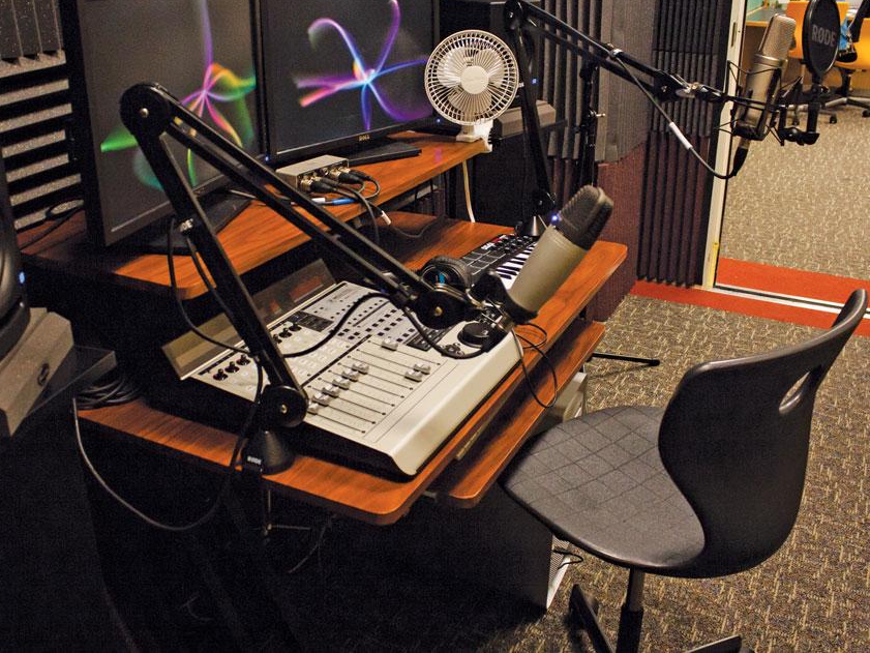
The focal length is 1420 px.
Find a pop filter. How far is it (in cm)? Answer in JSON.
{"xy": [820, 35], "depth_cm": 241.9}
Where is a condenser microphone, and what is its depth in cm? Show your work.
Location: (540, 269)
Edges: (470, 344), (606, 195)
Apparent span = √((606 − 470)² + (344 − 195)²) = 202 px
True span ≈ 24.9 cm
Depth = focal length × true span / apparent span = 1420 × 24.9 / 202 = 175.0 cm
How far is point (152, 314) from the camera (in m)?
2.028
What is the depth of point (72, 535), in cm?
179.6
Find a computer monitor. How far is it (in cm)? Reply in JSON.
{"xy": [175, 60], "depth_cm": 200.4}
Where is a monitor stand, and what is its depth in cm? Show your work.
Location: (213, 212)
Edges: (141, 249), (247, 198)
Apparent span = √((247 − 141)² + (249 − 198)²) = 118 px
True span ≈ 17.8 cm
Depth = focal length × true span / apparent span = 1420 × 17.8 / 118 = 214.2 cm
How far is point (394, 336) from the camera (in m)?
2.143
